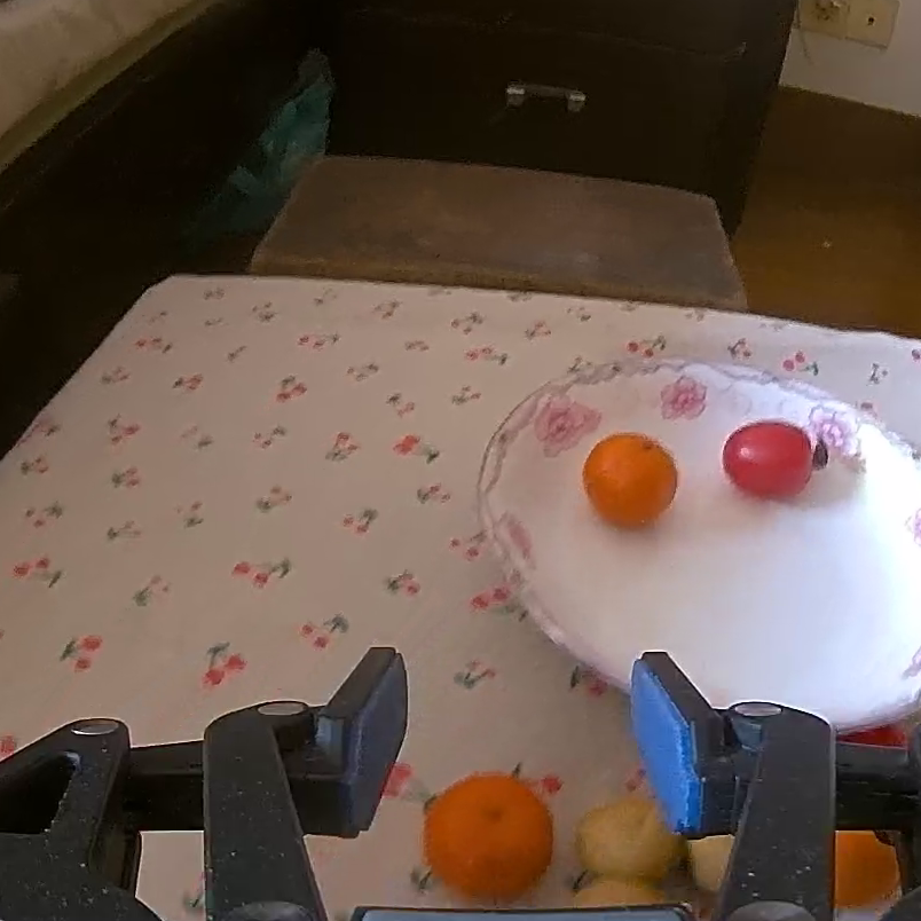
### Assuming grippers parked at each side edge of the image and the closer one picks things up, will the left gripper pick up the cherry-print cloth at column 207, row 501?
yes

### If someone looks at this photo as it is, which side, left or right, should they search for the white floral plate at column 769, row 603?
right

